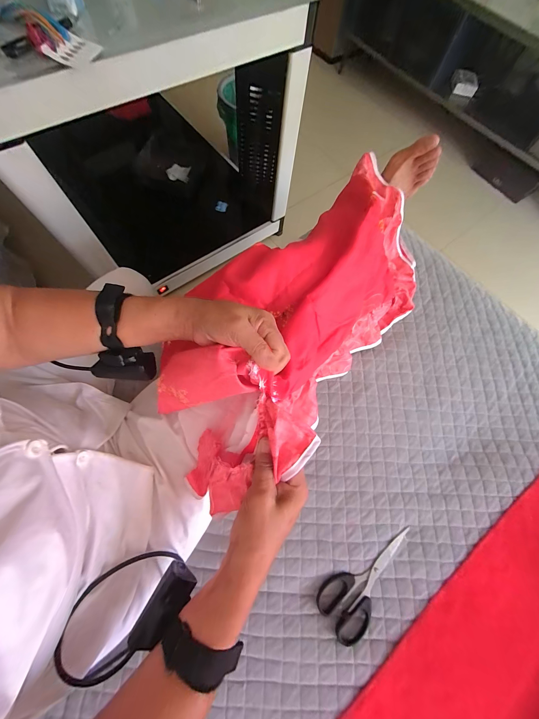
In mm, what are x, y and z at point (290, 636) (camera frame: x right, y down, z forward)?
(28, 367, 336)

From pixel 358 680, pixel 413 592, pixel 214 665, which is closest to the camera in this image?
pixel 214 665

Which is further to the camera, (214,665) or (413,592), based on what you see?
(413,592)

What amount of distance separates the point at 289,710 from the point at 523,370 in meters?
0.66

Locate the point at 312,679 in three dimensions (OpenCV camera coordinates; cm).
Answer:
(5.4, 40.5, 32.1)

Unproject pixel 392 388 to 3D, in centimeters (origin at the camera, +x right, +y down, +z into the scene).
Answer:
(22.5, 5.4, 46.5)

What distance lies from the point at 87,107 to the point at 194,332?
0.47m

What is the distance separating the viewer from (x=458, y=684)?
318mm

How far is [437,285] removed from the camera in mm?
554

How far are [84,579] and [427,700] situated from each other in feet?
1.42

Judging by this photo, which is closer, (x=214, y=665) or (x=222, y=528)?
(x=214, y=665)

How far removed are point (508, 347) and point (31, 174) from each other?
3.206 feet

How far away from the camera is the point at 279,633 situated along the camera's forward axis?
33.7 centimetres

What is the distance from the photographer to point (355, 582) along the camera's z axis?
0.36 m

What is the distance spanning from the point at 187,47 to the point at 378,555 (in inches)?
35.81

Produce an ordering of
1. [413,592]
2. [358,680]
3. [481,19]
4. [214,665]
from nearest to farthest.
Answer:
[214,665]
[358,680]
[413,592]
[481,19]

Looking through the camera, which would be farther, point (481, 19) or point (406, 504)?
point (481, 19)

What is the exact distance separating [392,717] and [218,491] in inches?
13.97

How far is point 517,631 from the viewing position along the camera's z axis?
34.1cm

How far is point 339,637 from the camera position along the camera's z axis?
1.107ft

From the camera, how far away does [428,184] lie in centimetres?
146.6

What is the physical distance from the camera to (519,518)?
39.7 centimetres

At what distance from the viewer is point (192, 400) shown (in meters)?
0.30
